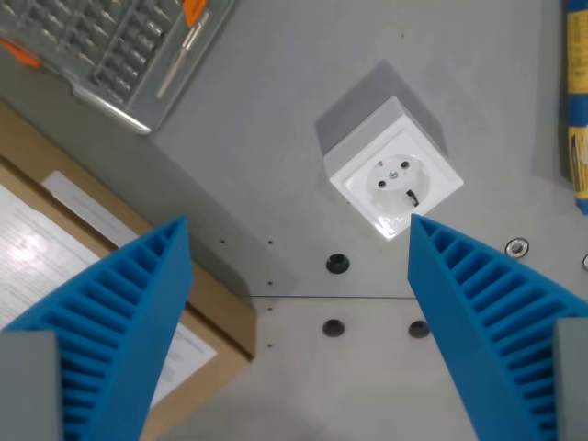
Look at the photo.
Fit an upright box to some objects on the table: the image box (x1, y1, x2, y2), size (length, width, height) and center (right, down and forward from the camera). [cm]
white power socket: [324, 96, 463, 241], [6.3, 6.2, 4.8], [6.3, -3.6, 36.7] cm

